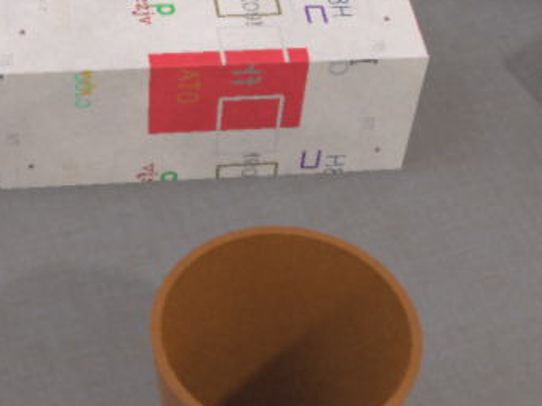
1. Camera-to-cup at (277, 371) range? Measure in centimeters.
roughly 42.0 centimeters
2. Camera-to-box at (152, 66) range? Measure in centimeters.
roughly 47.6 centimeters
3. Camera-to-surface at (186, 147) range? Measure in centimeters.
roughly 51.0 centimeters
4. Camera-to-surface at (67, 280) range? Measure in centimeters.
roughly 48.4 centimeters
5. Camera-to-surface at (410, 370) range? Measure in centimeters.
roughly 35.1 centimeters
6. Camera-to-surface at (258, 232) range? Measure in centimeters.
roughly 37.9 centimeters
